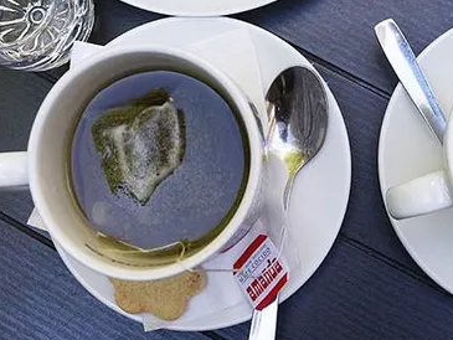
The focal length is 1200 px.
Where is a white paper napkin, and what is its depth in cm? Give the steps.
Position in the image: (221, 264)
Opposite edges: (211, 322), (216, 36)
Apparent span = sqrt((216 - 211)^2 + (322 - 36)^2) = 286 px
True span ≈ 13.7 cm
Distance from the camera = focal length * true span / apparent span = 1200 * 13.7 / 286 = 57.5 cm
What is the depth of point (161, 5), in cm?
61.4
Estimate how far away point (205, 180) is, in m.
0.52
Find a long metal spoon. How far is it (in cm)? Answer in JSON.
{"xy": [294, 153], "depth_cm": 57.3}
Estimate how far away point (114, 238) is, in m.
0.51
